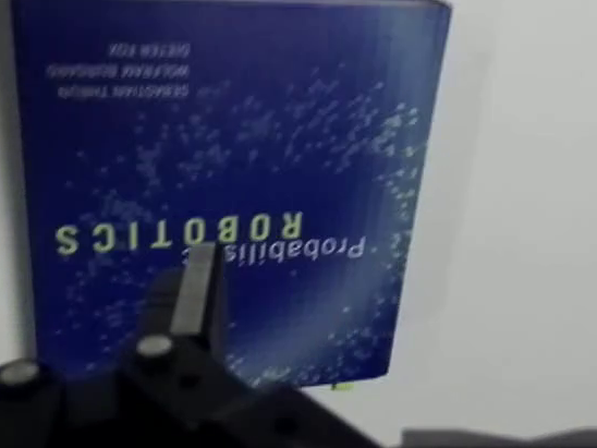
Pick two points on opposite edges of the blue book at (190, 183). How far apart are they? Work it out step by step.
Physical span ≈ 20.5 cm
Endpoints: (25, 178), (417, 191)
Span in pixels = √((417 - 25)² + (191 - 178)²) = 392 px
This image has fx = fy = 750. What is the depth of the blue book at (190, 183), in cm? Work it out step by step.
Depth = focal length × physical span / span in pixels = 750 × 20.5 / 392 = 39.2 cm
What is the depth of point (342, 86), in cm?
37.3
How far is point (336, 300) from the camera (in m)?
0.430
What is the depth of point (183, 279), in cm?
14.0
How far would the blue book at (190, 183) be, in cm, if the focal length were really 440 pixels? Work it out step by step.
Depth = focal length × physical span / span in pixels = 440 × 20.5 / 392 = 23.0 cm
